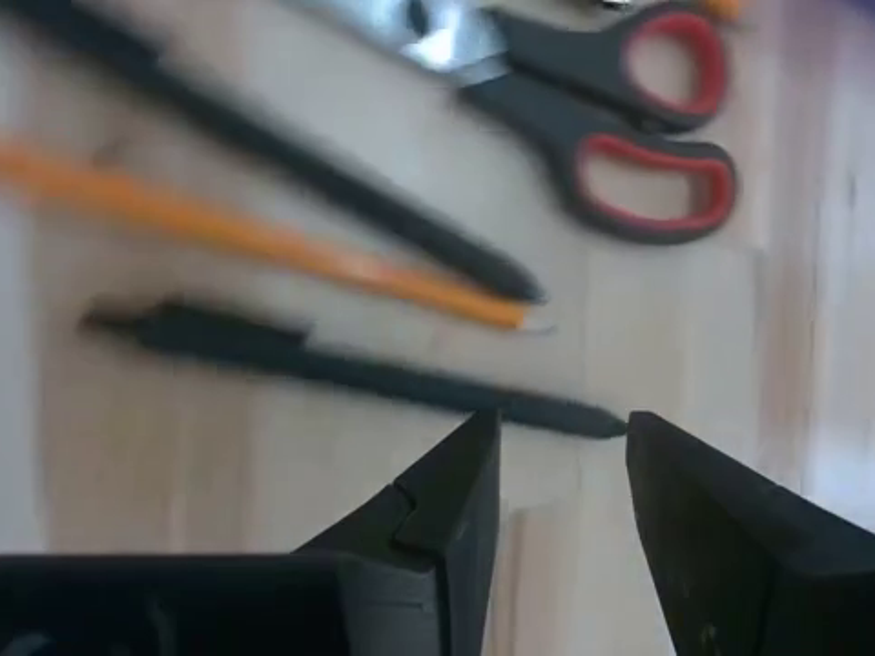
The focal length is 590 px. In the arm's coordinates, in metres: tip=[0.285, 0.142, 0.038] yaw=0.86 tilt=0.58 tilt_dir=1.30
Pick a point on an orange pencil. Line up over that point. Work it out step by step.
Orange pencil: pixel (73, 184)
Going straight down, the gripper lands at: (453, 383)
Gap right in the picture ≈ -0.076 m
Gap up in the picture ≈ 0.045 m
Picture right, in the arm's axes = (cos(yaw), sin(yaw)) = (cos(0.86), sin(0.86)) = (0.652, 0.758)
Picture up, in the arm's axes = (-sin(yaw), cos(yaw)) = (-0.758, 0.652)
Move = gap right × picture right + gap up × picture up = -0.076 × (0.652, 0.758) + 0.045 × (-0.758, 0.652) = (-0.084, -0.028) m
Target = tip + move = (0.285, 0.142) + (-0.084, -0.028) = (0.201, 0.114) m
Length of the move = √((-0.084)² + (-0.028)²) = 0.089 m
Already lined up (within 0.02 m)? 0.089 ≥ 0.02, so no
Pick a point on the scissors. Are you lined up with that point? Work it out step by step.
Scissors: pixel (531, 70)
Going straight down, the gripper lands at: (453, 383)
Gap right in the picture ≈ 0.024 m
Gap up in the picture ≈ 0.081 m
Picture right, in the arm's axes = (cos(yaw), sin(yaw)) = (cos(0.86), sin(0.86)) = (0.652, 0.758)
Picture up, in the arm's axes = (-sin(yaw), cos(yaw)) = (-0.758, 0.652)
Move = gap right × picture right + gap up × picture up = 0.024 × (0.652, 0.758) + 0.081 × (-0.758, 0.652) = (-0.046, 0.071) m
Target = tip + move = (0.285, 0.142) + (-0.046, 0.071) = (0.239, 0.213) m
Length of the move = √((-0.046)² + 0.071²) = 0.085 m
Lined up (within 0.02 m)? 0.085 ≥ 0.02, so no
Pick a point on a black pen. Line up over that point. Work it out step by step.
Black pen: pixel (183, 328)
Going straight down, the gripper lands at: (453, 383)
Gap right in the picture ≈ -0.060 m
Gap up in the picture ≈ 0.018 m
Picture right, in the arm's axes = (cos(yaw), sin(yaw)) = (cos(0.86), sin(0.86)) = (0.652, 0.758)
Picture up, in the arm's axes = (-sin(yaw), cos(yaw)) = (-0.758, 0.652)
Move = gap right × picture right + gap up × picture up = -0.060 × (0.652, 0.758) + 0.018 × (-0.758, 0.652) = (-0.053, -0.034) m
Target = tip + move = (0.285, 0.142) + (-0.053, -0.034) = (0.232, 0.108) m
Length of the move = √((-0.053)² + (-0.034)²) = 0.063 m
Already lined up (within 0.02 m)? 0.063 ≥ 0.02, so no
